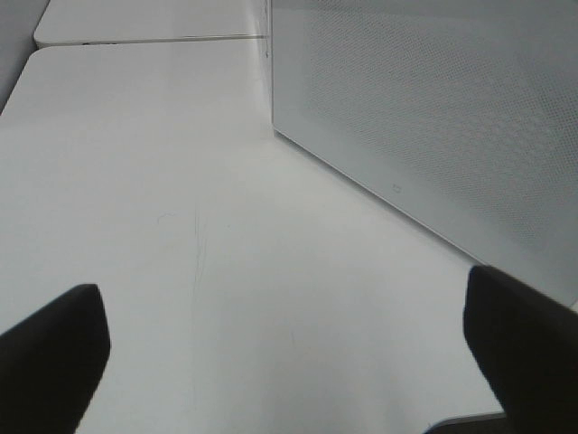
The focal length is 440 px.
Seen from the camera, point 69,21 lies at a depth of 734mm.
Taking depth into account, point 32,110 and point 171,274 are 328mm apart.
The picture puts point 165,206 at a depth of 476mm.
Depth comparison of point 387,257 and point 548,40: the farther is point 387,257.
